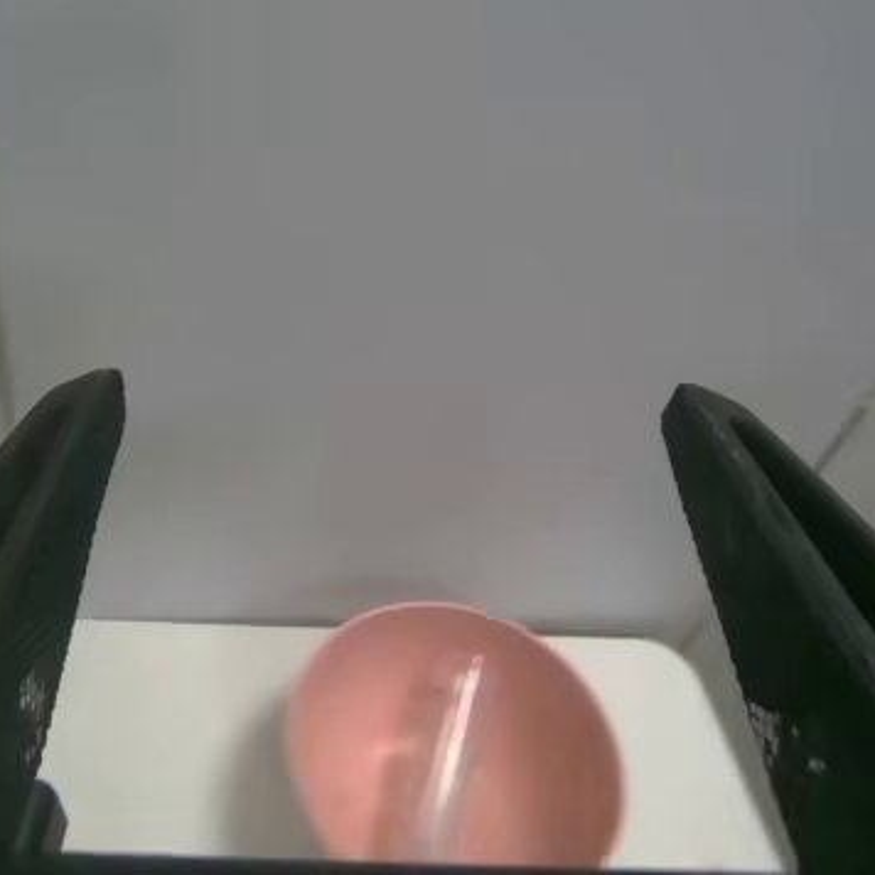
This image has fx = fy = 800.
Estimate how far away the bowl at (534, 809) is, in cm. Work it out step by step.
Real span ≈ 14.5 cm
Opposite edges: (286, 728), (613, 737)
Span in the image = √((613 - 286)² + (737 - 728)²) = 327 px
Distance from the camera = focal length · real span / span in the image = 800 · 14.5 / 327 = 35.5 cm
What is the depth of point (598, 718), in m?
0.356
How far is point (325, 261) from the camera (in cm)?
30.9
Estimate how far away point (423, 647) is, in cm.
39.6
